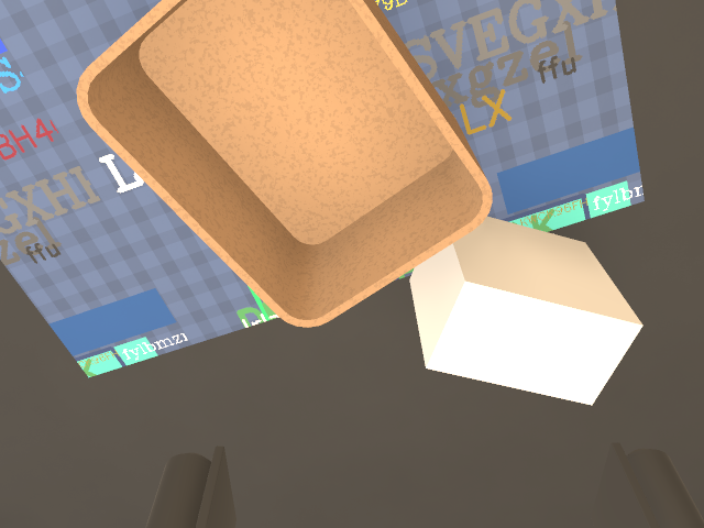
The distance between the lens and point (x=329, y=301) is 24.0 centimeters.
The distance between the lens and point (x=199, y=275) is 29.6 centimeters.
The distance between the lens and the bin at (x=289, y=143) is 26.2 centimeters.
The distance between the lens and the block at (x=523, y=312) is 23.2 centimeters.
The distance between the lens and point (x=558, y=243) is 28.0 centimeters.
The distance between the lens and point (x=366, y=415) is 34.3 centimeters.
